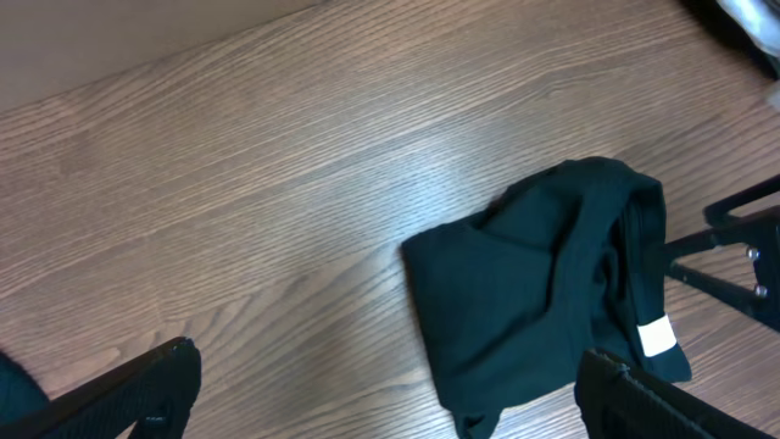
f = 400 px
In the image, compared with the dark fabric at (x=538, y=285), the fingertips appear lower.
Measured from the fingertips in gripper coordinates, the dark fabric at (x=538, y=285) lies 118 mm right, 115 mm down and 193 mm forward.
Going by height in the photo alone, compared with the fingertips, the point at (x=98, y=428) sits lower.
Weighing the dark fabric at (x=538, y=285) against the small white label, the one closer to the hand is the dark fabric.
